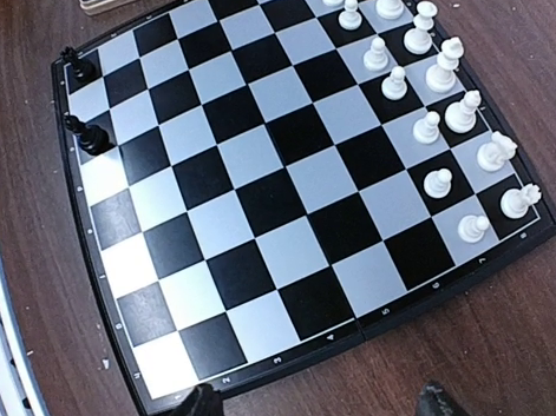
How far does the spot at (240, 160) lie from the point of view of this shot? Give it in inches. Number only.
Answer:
9.4
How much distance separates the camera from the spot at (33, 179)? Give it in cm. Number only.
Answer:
27.7
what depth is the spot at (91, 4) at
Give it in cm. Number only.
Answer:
30.0
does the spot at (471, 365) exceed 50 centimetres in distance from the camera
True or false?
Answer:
False
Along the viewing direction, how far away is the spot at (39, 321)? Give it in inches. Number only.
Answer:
9.8
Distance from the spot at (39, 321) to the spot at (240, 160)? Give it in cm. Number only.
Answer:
18.8
